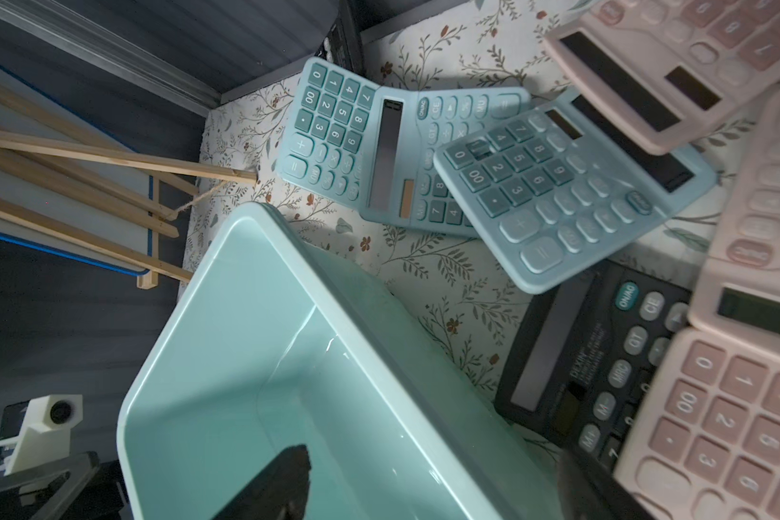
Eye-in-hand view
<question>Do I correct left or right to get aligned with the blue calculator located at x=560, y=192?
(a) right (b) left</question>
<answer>(a) right</answer>
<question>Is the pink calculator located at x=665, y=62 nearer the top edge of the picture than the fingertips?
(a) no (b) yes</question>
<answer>(b) yes</answer>
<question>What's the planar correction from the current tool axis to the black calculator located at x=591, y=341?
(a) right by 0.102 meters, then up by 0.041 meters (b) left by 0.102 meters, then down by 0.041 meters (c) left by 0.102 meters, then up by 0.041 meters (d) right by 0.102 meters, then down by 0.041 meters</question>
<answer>(d) right by 0.102 meters, then down by 0.041 meters</answer>
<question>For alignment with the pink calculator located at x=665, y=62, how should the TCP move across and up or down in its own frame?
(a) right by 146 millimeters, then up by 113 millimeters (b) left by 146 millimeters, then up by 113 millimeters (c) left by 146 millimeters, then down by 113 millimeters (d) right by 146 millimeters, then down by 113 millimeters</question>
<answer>(a) right by 146 millimeters, then up by 113 millimeters</answer>
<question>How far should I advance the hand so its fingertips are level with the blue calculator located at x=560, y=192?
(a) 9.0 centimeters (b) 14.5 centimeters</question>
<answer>(b) 14.5 centimeters</answer>
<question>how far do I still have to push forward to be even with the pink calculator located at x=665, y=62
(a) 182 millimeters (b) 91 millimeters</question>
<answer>(a) 182 millimeters</answer>
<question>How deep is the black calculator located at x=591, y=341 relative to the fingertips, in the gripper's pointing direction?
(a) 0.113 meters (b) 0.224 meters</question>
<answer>(a) 0.113 meters</answer>
